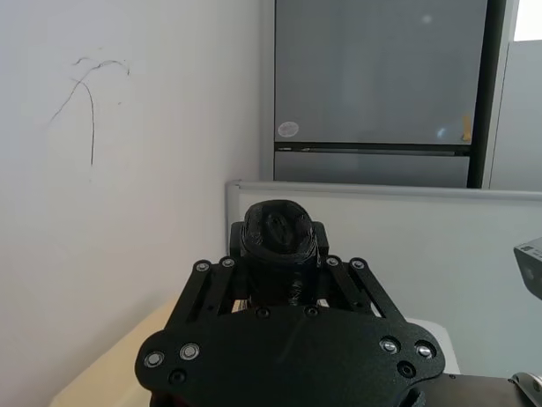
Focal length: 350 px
> From the camera, how far is the surface at (189, 148)? (in inches) Tell me briefly.
It's about 29.1 inches away.
> How far apart, point to point, are the surface at (48, 332) and the surface at (173, 340)? (in inches) Tell me briefly.
About 15.8 inches, straight-line.
> Is it the case that the surface at (266, 344) lies farther from the camera than the surface at (48, 332)?
No.
> For this image, determine the depth of the surface at (335, 355). (in inches) Tell me briefly.
I'd estimate 4.2 inches.
> Which is nearer to us in this shot, the surface at (173, 340) or the surface at (290, 48)? Tell me briefly.
It looks like the surface at (173, 340) is nearer.
